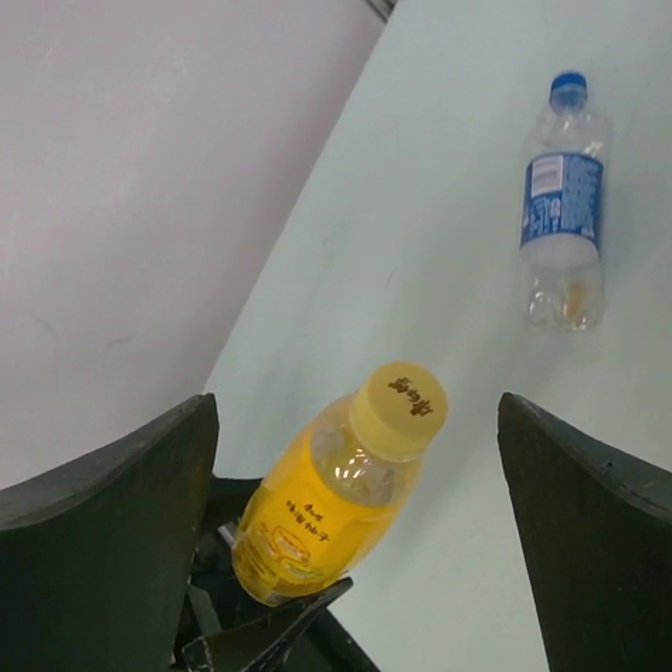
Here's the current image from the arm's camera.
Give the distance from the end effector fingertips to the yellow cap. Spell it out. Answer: four centimetres
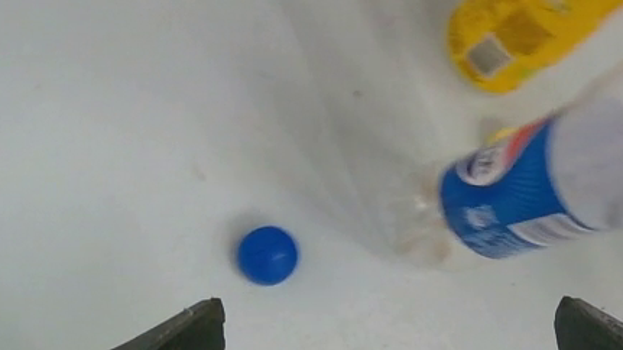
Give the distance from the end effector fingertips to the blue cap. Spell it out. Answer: fifteen centimetres
